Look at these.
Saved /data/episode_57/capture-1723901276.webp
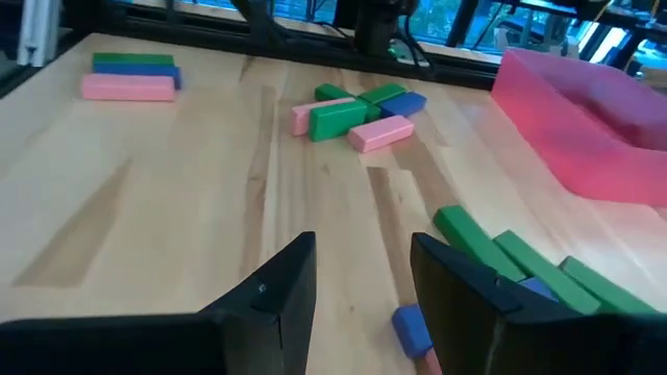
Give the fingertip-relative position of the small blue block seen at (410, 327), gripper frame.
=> The fingertips need to go 2.7 centimeters right, 8.1 centimeters down and 5.1 centimeters forward.
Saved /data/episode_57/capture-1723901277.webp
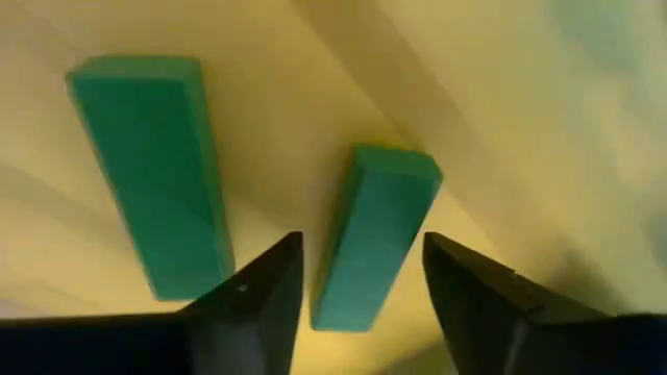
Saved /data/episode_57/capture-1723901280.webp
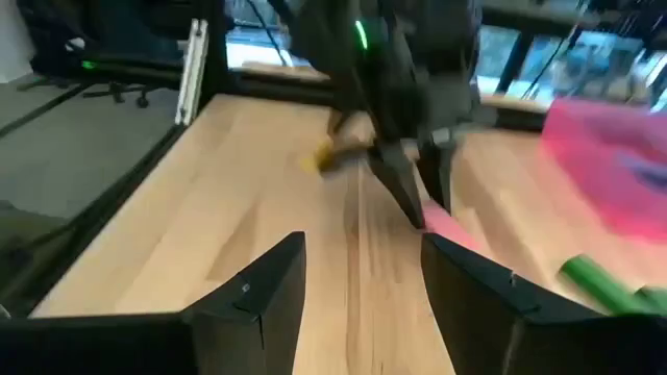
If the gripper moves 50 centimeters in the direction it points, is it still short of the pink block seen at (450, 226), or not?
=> no
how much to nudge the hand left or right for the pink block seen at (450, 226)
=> About 9.3 centimeters right.
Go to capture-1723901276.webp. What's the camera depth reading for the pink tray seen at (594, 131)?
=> 31.9 centimeters.
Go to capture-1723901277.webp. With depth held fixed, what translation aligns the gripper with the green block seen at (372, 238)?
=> That's 0.1 centimeters left and 0.2 centimeters up.
